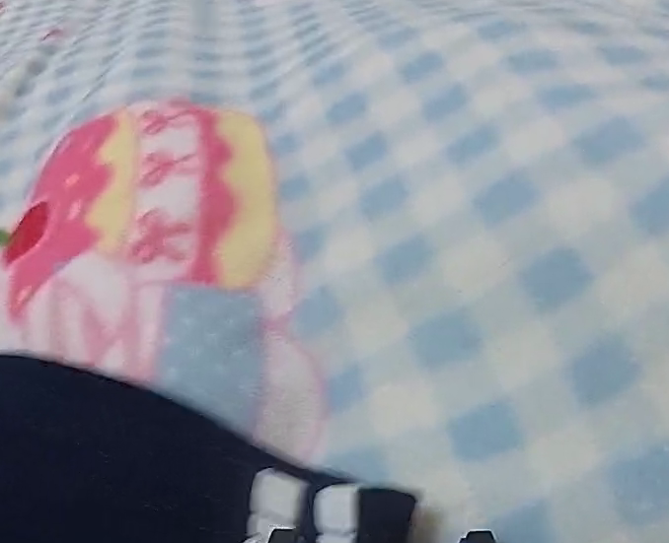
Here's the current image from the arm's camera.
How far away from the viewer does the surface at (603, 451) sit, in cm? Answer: 11.2 centimeters
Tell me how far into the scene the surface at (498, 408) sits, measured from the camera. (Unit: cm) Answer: 13.3 centimeters
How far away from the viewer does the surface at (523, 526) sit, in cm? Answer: 11.3 centimeters
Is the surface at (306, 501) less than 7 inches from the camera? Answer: yes
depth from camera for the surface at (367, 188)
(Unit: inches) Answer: 8.1 inches
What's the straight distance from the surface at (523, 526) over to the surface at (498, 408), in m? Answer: 0.029 meters
